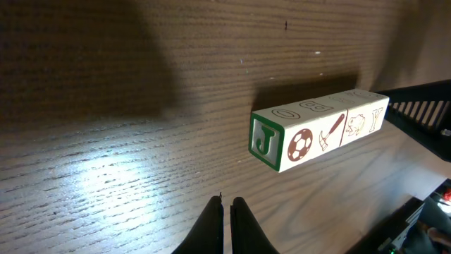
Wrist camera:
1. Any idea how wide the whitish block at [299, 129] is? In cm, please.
3.9 cm.
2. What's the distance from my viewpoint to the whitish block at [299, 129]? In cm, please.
13.0 cm.
